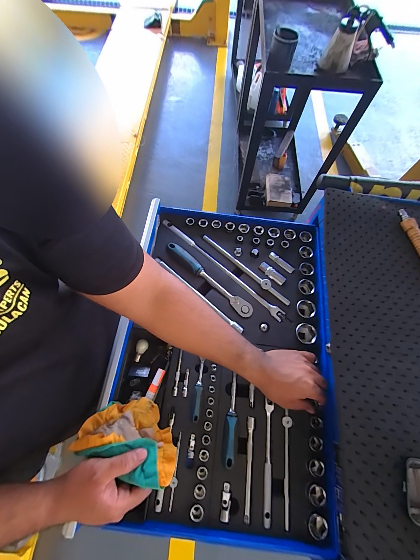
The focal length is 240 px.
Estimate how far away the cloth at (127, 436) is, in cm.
36.4
